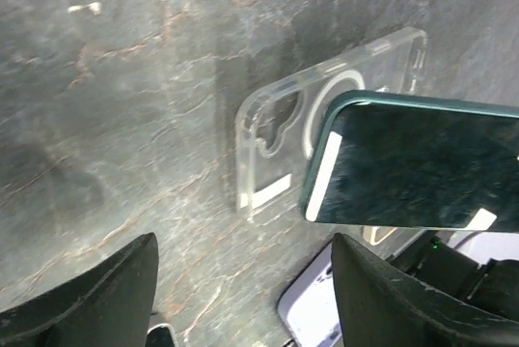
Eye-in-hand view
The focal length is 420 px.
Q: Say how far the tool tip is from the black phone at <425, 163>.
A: about 8.9 cm
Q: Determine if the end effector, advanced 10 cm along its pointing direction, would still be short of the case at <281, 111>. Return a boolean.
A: false
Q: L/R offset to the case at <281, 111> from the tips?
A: 1.8 cm to the right
